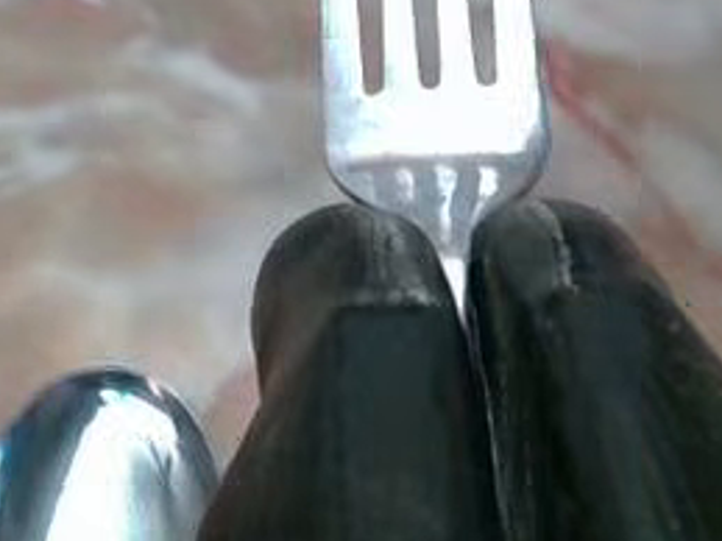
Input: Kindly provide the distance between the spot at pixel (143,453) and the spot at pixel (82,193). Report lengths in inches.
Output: 3.3 in.
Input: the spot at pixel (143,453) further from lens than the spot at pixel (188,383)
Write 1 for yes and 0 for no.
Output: 0
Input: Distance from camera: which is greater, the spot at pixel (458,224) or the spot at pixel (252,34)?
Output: The spot at pixel (252,34).
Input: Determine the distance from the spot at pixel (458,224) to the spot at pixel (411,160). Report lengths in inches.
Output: 0.4 in.
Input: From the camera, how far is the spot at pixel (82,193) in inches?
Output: 8.8 in.
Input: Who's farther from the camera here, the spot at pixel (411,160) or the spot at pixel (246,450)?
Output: The spot at pixel (411,160).
